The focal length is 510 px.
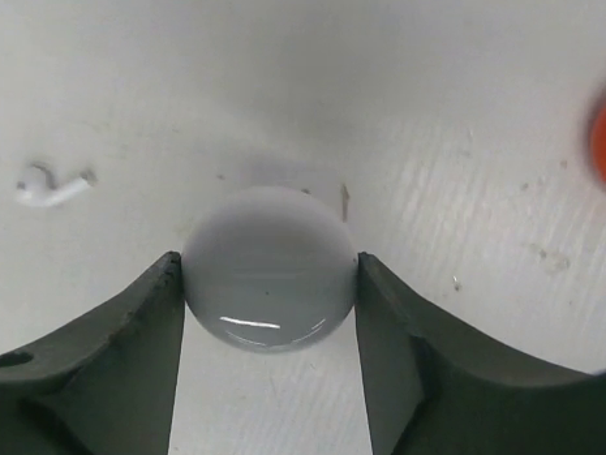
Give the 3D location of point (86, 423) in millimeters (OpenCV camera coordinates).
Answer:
(-29, 26, 67)

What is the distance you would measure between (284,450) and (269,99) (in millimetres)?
151

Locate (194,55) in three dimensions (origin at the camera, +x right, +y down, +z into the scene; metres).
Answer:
(-0.044, -0.069, 0.199)

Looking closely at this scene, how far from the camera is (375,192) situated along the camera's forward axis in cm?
20.5

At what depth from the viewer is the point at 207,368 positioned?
0.221 metres

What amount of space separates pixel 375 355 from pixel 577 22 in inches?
6.03

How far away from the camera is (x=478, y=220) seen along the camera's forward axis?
20.4 cm

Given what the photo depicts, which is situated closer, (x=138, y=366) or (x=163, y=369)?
(x=138, y=366)

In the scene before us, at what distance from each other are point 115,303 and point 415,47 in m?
0.149

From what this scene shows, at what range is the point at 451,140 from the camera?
200 mm

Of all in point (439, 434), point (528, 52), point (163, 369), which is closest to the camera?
point (439, 434)

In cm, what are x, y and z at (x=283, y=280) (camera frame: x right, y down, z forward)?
(-0.5, 1.3, 13.0)

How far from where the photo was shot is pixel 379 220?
20.6 cm

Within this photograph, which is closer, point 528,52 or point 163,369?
point 163,369

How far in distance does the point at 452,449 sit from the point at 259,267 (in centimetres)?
6.8

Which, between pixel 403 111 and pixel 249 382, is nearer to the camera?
pixel 403 111

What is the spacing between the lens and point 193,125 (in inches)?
8.02

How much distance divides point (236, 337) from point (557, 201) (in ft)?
0.460

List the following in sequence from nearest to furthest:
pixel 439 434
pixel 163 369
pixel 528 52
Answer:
pixel 439 434 → pixel 163 369 → pixel 528 52

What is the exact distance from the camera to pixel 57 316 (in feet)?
0.724

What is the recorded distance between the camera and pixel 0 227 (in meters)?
0.215

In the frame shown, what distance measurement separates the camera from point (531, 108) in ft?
0.644

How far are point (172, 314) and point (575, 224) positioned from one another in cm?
16.1
